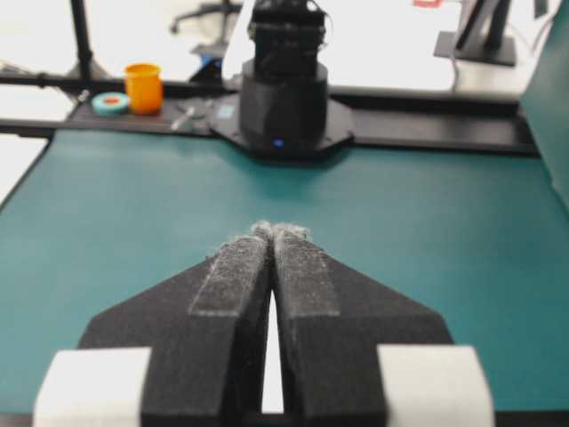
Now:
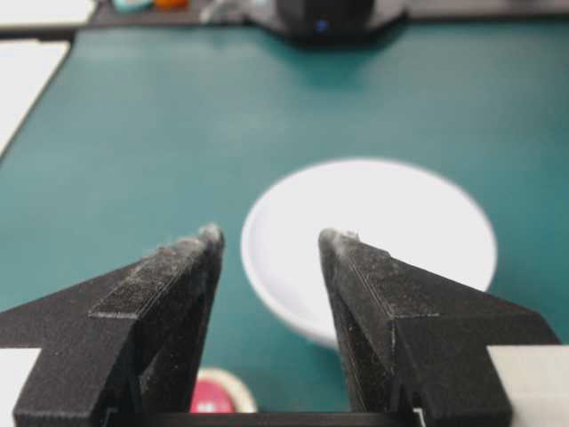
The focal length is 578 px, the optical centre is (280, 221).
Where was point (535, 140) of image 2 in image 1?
[456, 259]
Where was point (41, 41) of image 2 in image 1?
[20, 137]
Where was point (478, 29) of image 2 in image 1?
[413, 157]
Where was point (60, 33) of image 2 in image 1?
[40, 131]
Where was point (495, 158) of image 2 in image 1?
[422, 272]
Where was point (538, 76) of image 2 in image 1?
[461, 202]
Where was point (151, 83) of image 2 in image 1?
[122, 183]
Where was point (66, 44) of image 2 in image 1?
[45, 142]
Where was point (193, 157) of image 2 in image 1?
[157, 255]
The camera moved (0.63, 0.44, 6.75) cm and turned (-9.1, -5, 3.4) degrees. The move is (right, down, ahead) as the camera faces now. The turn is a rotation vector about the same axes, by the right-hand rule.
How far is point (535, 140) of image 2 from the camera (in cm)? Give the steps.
In image 1: (456, 259)
Lens distortion: small
Without the rotation = (456, 259) rotated by (9.1, 5, -3.4) degrees = (513, 154)
Parallax in x = 513 - 535 = -22 px
Pixels from centre = 513 - 280 = 233 px
Depth = (focal length * move right - pixels from centre * move ahead) / parallax = (578 * 0.63 - 233 * 6.75) / (-22) = (364.14 - 1572.75) / (-22) = -1208.61 / (-22) = 54.9 cm
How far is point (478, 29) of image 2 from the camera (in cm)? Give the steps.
In image 1: (413, 157)
Lens distortion: small
Without the rotation = (413, 157) rotated by (9.1, 5, -3.4) degrees = (466, 49)
Parallax in y = 49 - 29 = 20 px
Pixels from centre = 49 - 221 = -172 px
Depth = (focal length * move down - pixels from centre * move ahead) / parallax = (578 * 0.44 - (-172) * 6.75) / 20 = (254.32 - (-1161)) / 20 = 1415.32 / 20 = 70.8 cm
